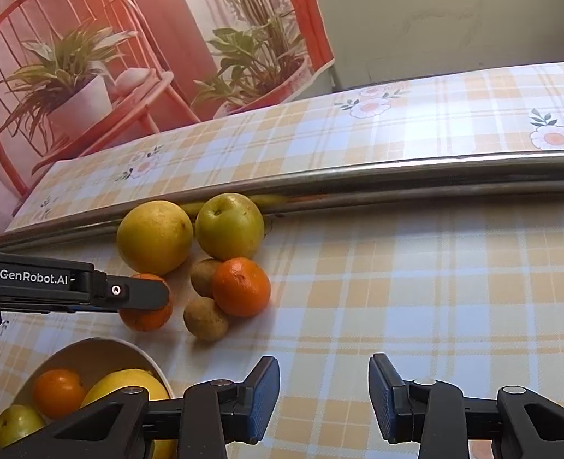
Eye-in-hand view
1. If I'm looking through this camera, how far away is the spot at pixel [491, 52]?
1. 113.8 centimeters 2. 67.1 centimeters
1.
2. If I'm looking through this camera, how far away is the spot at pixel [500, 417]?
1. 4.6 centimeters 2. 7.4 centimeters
2.
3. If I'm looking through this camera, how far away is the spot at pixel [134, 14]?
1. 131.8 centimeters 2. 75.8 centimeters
2.
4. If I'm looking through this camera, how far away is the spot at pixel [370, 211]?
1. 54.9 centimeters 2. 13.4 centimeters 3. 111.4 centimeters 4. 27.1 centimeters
4.
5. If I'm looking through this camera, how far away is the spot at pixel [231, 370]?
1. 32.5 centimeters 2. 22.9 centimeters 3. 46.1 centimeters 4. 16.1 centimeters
2.
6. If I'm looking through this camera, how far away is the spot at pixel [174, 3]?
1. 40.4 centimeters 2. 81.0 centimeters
2.
